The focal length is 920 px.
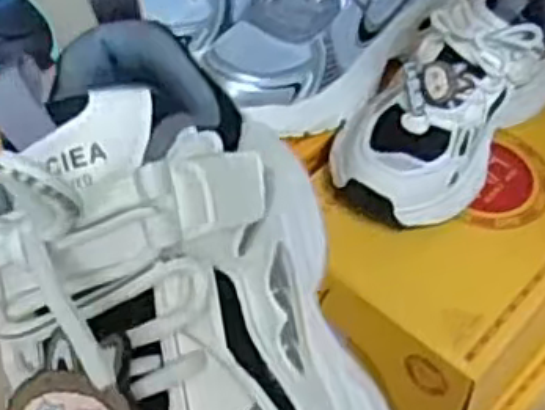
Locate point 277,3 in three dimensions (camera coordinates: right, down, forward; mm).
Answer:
(4, -150, 689)

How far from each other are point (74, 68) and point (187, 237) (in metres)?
0.098

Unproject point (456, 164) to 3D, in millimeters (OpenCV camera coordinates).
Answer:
(128, -28, 639)

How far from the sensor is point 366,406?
26.8cm

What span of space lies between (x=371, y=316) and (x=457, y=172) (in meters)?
0.118

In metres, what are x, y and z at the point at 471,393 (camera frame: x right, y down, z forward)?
(0.131, 0.123, 0.597)

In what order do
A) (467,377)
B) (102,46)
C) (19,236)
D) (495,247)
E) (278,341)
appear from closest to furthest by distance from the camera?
1. (19,236)
2. (278,341)
3. (102,46)
4. (467,377)
5. (495,247)

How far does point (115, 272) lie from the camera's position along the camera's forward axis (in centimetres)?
22.5

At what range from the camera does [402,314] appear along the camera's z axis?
609 mm

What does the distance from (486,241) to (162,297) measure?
0.466 m

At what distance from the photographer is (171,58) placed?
0.963ft

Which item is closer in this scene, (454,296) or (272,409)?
(272,409)

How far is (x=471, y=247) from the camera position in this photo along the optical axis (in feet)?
2.144

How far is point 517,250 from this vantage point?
65.2 cm

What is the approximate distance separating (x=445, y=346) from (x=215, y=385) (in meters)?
0.393

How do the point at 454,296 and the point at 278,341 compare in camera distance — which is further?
the point at 454,296

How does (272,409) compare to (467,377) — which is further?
(467,377)

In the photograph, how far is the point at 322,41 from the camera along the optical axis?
0.683m

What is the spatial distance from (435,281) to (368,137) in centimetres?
11.0

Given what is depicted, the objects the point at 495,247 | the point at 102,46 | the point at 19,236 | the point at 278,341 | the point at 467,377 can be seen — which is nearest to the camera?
the point at 19,236

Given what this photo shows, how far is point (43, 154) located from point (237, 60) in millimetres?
451

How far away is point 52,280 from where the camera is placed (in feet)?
0.691

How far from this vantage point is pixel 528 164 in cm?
70.5
